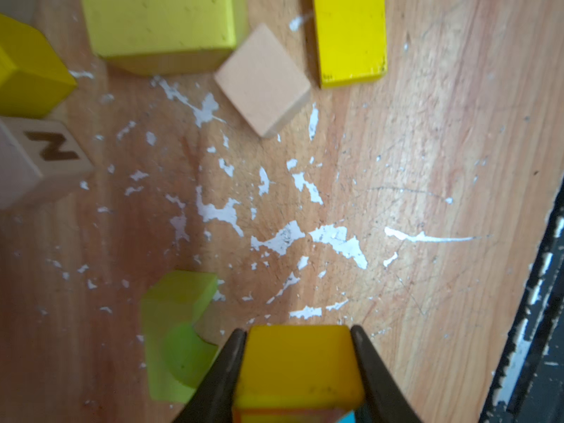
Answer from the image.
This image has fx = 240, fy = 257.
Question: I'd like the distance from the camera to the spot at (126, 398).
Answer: 18.0cm

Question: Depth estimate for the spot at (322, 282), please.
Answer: 14.5cm

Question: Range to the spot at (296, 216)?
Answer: 13.7cm

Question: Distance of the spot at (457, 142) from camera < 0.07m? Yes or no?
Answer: No

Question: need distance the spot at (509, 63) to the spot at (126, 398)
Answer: 30.5cm

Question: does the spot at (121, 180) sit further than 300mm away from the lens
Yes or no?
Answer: No

